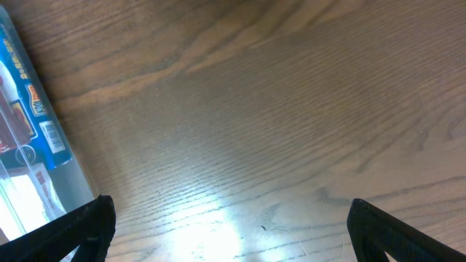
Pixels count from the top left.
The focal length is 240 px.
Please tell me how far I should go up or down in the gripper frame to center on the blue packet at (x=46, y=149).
Down: 1.8 in

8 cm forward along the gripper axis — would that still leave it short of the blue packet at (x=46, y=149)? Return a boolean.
True

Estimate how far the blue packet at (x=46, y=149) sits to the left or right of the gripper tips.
Left: 7.5 in

